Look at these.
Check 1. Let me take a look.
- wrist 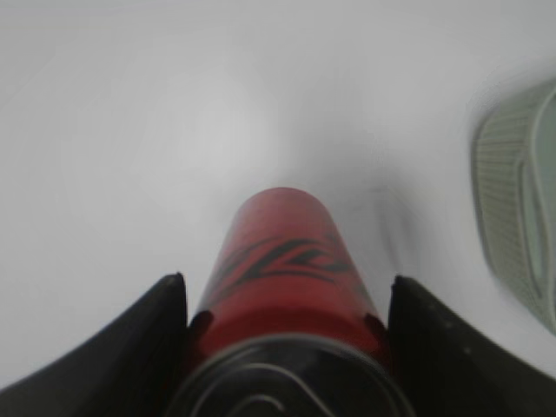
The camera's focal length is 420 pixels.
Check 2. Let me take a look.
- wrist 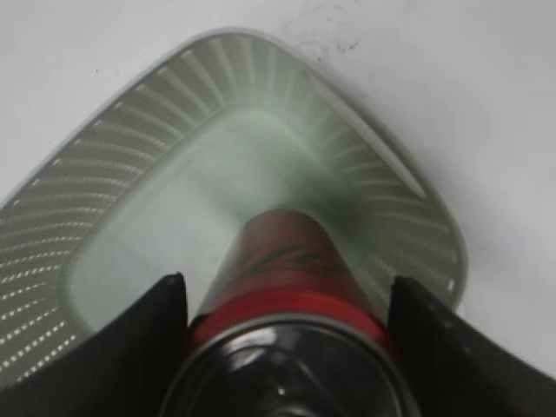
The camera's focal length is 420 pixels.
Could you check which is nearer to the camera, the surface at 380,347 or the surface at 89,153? surface at 380,347
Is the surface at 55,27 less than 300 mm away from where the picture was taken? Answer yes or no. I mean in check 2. yes
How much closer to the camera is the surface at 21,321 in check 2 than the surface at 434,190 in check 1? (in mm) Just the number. 61
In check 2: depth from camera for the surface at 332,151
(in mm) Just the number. 232
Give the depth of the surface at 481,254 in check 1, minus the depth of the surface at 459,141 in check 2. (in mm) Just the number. 65
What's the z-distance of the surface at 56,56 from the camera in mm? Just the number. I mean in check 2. 238
